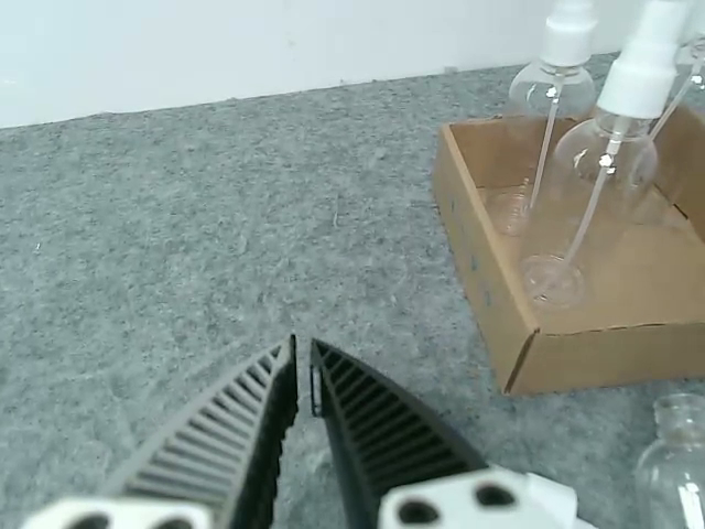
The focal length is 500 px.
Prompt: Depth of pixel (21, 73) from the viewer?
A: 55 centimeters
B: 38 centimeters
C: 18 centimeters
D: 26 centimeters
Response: B: 38 centimeters

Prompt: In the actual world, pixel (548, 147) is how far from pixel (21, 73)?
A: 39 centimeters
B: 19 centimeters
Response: A: 39 centimeters

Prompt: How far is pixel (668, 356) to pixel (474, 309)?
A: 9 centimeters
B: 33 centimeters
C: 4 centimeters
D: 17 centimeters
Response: A: 9 centimeters

